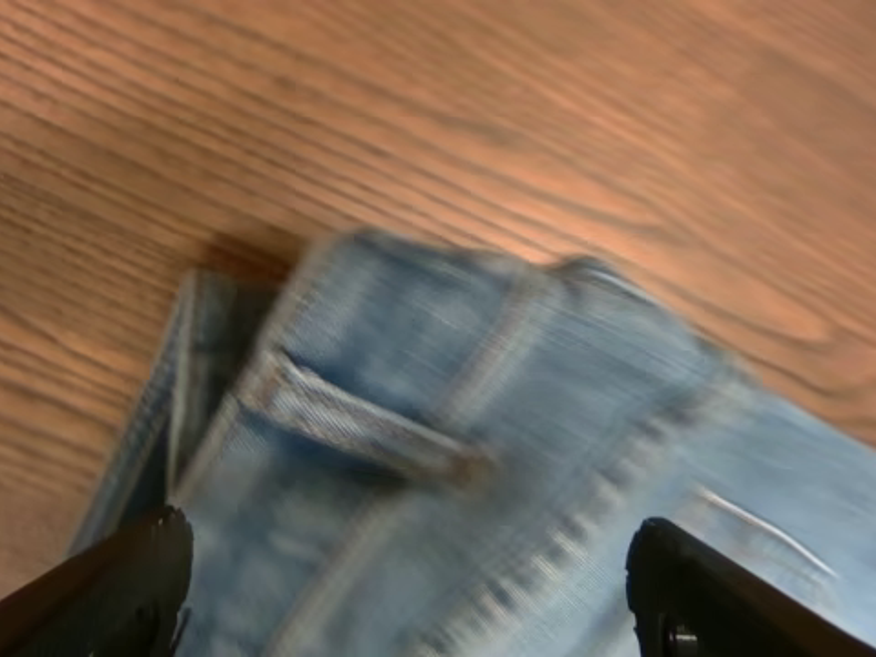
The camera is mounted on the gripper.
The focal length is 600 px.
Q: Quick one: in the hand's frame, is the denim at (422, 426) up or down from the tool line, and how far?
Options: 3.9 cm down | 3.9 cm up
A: 3.9 cm down
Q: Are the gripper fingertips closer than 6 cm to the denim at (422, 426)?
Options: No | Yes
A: No
